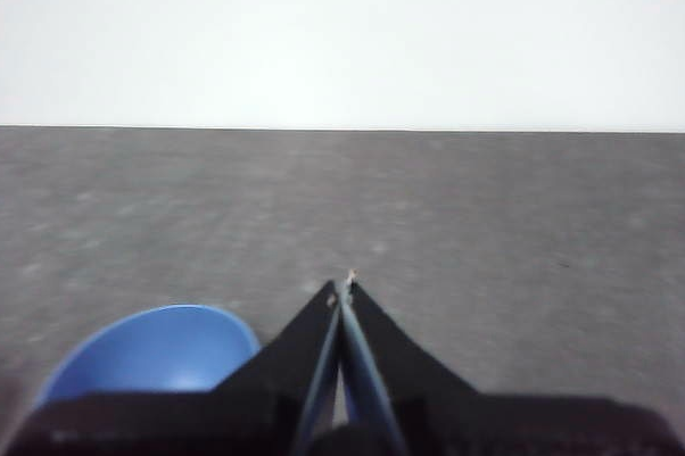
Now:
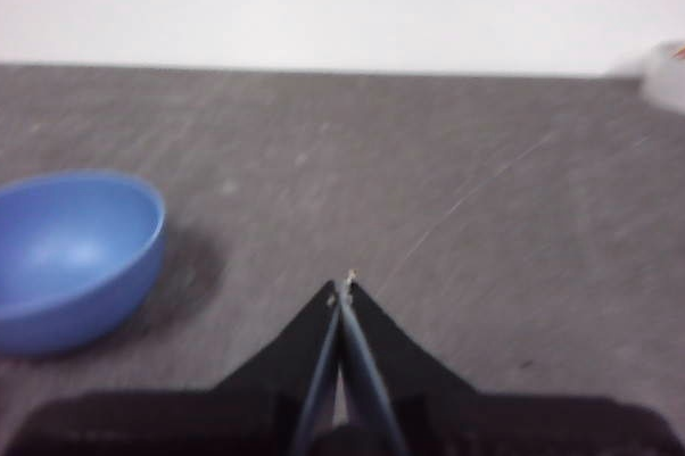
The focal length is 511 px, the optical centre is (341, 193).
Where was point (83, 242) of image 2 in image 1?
[183, 366]
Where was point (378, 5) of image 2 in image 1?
[455, 64]
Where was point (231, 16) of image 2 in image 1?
[306, 80]
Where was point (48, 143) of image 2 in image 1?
[140, 230]
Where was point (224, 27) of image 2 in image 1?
[299, 91]
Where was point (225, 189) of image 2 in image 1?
[310, 287]
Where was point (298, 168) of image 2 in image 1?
[381, 260]
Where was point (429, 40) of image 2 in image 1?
[509, 96]
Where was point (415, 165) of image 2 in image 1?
[504, 256]
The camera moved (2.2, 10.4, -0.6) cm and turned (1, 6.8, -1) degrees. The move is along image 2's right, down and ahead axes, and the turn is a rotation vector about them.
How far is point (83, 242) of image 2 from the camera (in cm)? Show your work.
Match in image 1: (183, 366)
Lens distortion: small
Corrected for the turn = (183, 366) rotated by (-1, -6.8, 1) degrees = (109, 381)
Disparity in y = 381 - 242 = 139 px
Pixels from centre = 381 - 193 = 188 px
Depth = (focal length × move down - pixels from centre × move ahead) / disparity = (511 × 10.4 - 188 × (-0.6)) / 139 = (5314.4 - (-112.8)) / 139 = 5427.2 / 139 = 39.0 cm
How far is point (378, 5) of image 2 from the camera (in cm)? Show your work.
Match in image 1: (455, 64)
Lens distortion: small
Corrected for the turn = (455, 64) rotated by (-1, -6.8, 1) degrees = (394, 77)
Disparity in y = 77 - 5 = 72 px
Pixels from centre = 77 - 193 = -116 px
Depth = (focal length × move down - pixels from centre × move ahead) / disparity = (511 × 10.4 - (-116) × (-0.6)) / 72 = (5314.4 - 69.6) / 72 = 5244.8 / 72 = 72.8 cm
